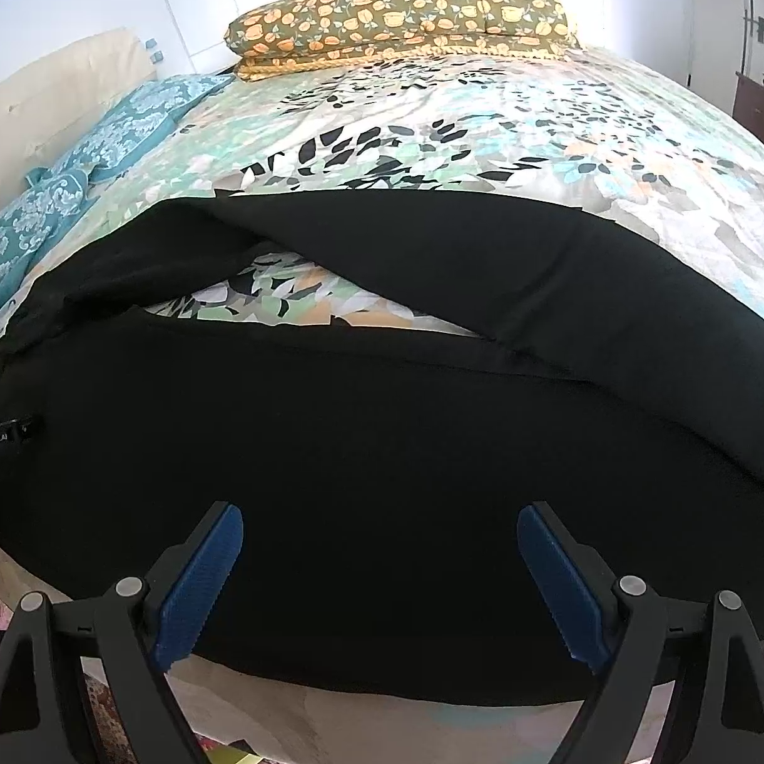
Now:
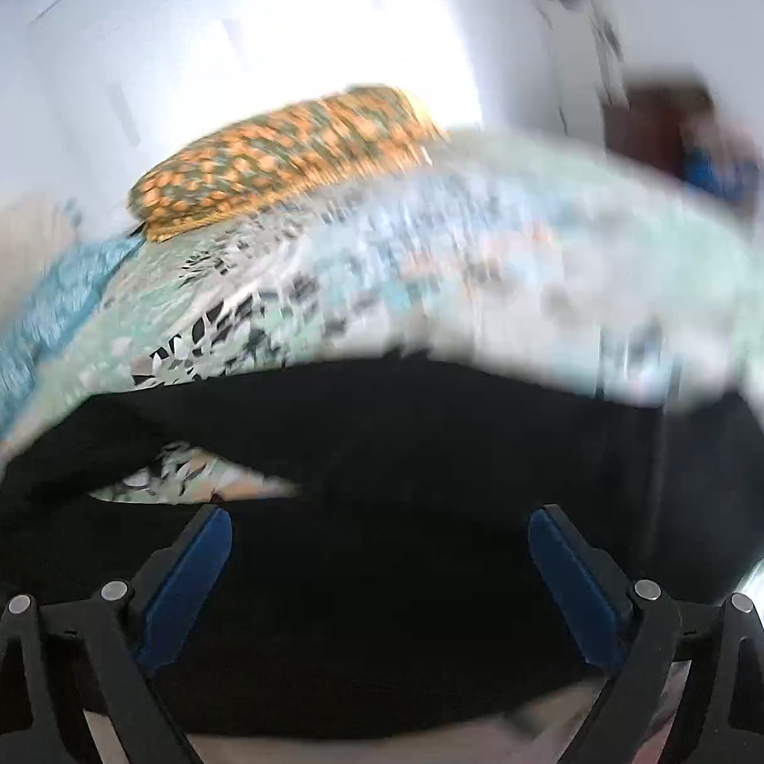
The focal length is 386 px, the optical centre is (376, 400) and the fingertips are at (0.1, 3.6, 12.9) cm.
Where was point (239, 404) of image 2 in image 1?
[389, 218]
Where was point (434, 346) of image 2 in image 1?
[616, 222]
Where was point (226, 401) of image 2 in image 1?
[369, 213]
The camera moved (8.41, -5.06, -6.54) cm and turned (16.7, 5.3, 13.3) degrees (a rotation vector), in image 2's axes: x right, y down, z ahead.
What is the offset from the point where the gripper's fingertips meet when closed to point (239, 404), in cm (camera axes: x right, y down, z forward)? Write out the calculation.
In image 1: (389, 218)
Lens distortion: small
With the camera's turn undone = (389, 218) rotated by (-16.7, -5.3, -13.3) degrees = (327, 346)
Parallax in x = 327 − 239 = 88 px
Pixels from centre = 327 − 376 = -49 px
Depth = (focal length × move right − pixels from centre × move ahead) / parallax = (386 × 8.41 − (-49) × (-6.54)) / 88 = (3246.26 − 320.46) / 88 = 2925.8 / 88 = 33.2 cm
Right of the camera ≈ -12.4 cm
Down from the camera ≈ 0.3 cm
Offset = (right, down, depth) − fingertips = (-12.4, 0.3, 33.2) − (0.1, 3.6, 12.9) = (-12.5, -3.3, 20.3) cm
Between the fingers? no
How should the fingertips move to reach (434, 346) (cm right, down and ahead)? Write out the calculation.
In image 1: (616, 222)
Lens distortion: too large to triangulate
Depth ≈ 35.4 cm
Right of the camera = (x − centre x) × depth / focal length = (434 − 376) × 35.4 / 386 = 5.3 cm
Down from the camera = (y − centre y) × depth / focal length = (346 − 400) × 35.4 / 386 = -5.0 cm
Offset = (right, down, depth) − fingertips = (5.3, -5.0, 35.4) − (0.1, 3.6, 12.9) = (5.2, -8.6, 22.5) cm
Between the fingers? no
